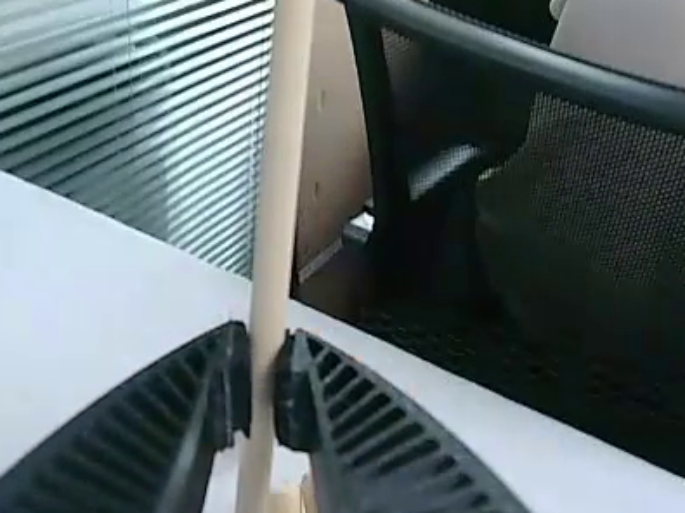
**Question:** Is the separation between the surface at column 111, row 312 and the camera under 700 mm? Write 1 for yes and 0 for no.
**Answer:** 1

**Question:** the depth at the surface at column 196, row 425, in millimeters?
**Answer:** Maybe 106 mm.

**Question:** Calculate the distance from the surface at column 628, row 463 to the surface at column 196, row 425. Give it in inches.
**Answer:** They're about 15.3 in apart.

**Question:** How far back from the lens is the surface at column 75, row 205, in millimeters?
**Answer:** The depth is 589 mm.

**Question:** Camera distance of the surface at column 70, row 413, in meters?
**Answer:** About 0.425 m.

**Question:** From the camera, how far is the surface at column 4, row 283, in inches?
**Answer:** It's about 19.9 in away.

